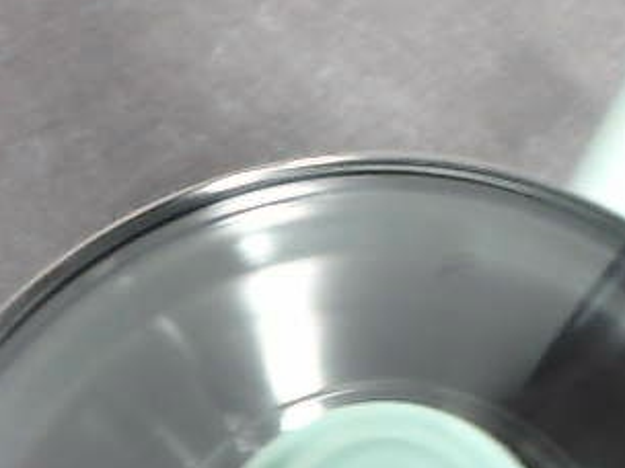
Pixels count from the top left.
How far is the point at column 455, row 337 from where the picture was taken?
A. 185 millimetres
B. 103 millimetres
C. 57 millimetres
A. 185 millimetres
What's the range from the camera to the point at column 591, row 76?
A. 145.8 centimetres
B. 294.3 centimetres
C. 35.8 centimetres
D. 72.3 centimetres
C. 35.8 centimetres
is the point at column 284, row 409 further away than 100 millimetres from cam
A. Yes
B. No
A. Yes
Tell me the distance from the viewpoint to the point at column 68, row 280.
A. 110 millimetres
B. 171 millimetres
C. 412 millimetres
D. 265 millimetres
B. 171 millimetres
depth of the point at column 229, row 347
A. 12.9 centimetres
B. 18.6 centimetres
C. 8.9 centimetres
B. 18.6 centimetres
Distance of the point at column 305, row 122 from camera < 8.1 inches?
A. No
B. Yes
A. No
